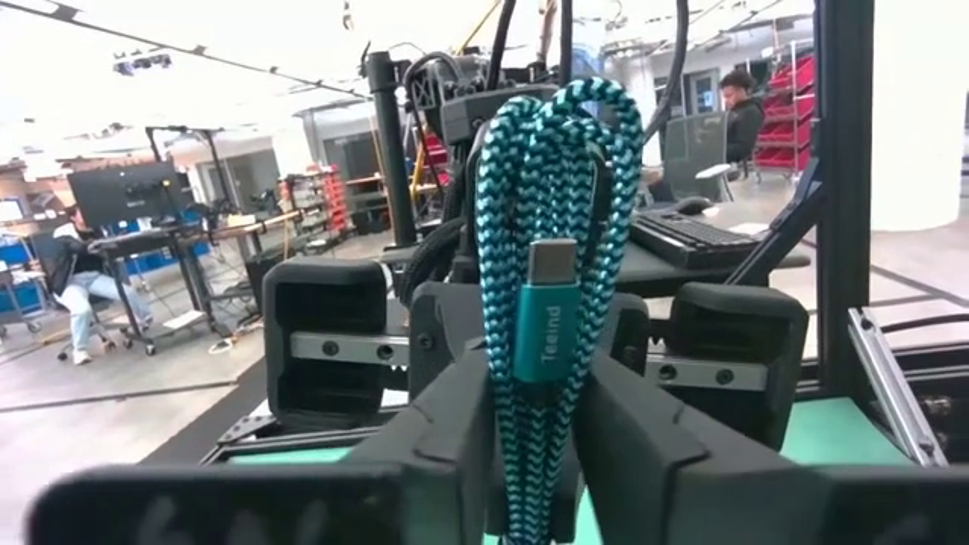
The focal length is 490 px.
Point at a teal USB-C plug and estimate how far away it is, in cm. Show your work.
Position in the image: (550, 295)
Opposite edges: (541, 382), (555, 239)
Size in pixels = sqrt((555 - 541)^2 + (382 - 239)^2) = 144 px
Real size: about 2.6 cm
Distance from the camera = focal length * real size / size in pixels = 490 * 2.6 / 144 = 8.8 cm
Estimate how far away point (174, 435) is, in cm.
279.4
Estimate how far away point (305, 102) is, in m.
5.204
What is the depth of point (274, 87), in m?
5.079
